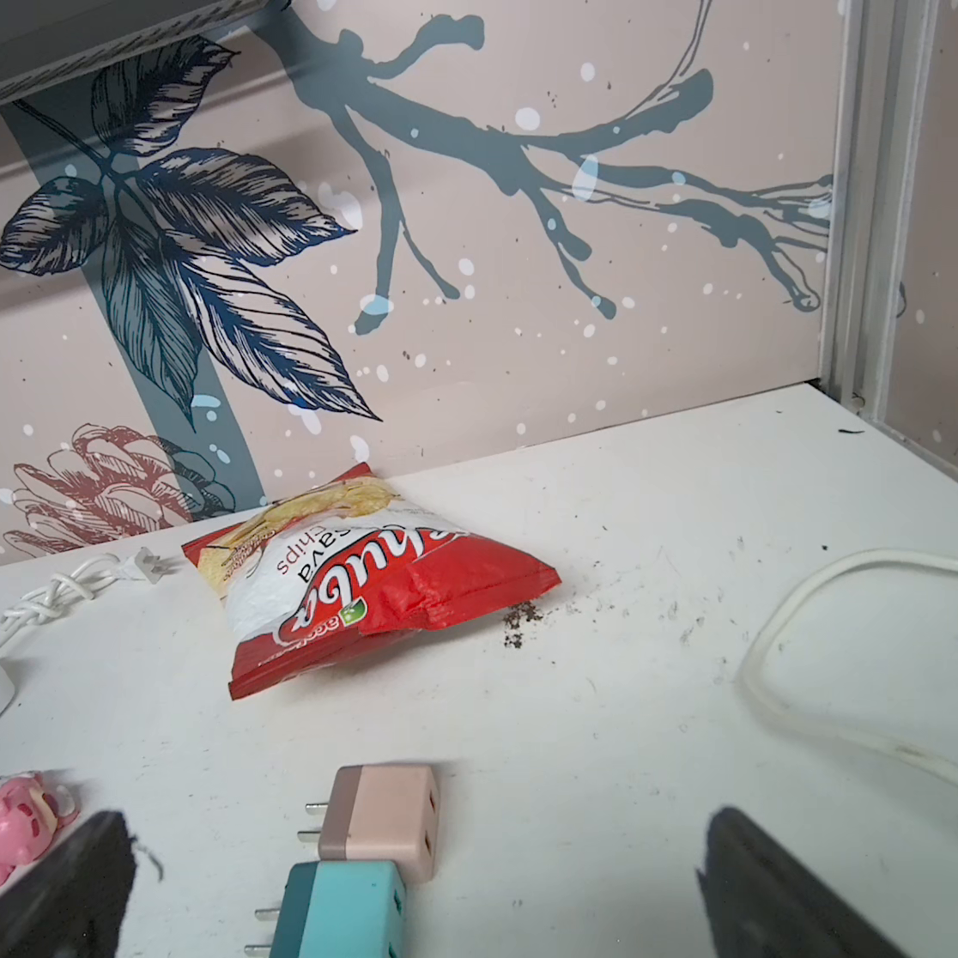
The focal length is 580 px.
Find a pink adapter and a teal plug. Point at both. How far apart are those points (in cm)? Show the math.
Pink adapter: pixel (377, 813), depth: about 25.0 cm
Teal plug: pixel (336, 949), depth: about 21.0 cm
Gap in the image plane: about 2.9 cm
Depth gap = 25.0 - 21.0 = 4.0 cm
Distance = sqrt(gap in the image plane^2 + depth gap^2) = sqrt(2.9^2 + 4.0^2) = 4.9 cm
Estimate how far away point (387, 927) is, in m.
0.215
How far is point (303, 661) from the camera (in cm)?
28.0
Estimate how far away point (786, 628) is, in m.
0.306
